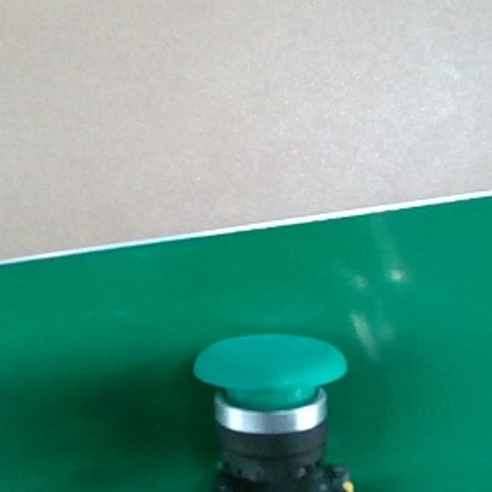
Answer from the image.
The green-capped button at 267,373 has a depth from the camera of 17 cm.
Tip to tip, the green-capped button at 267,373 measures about 4 cm.
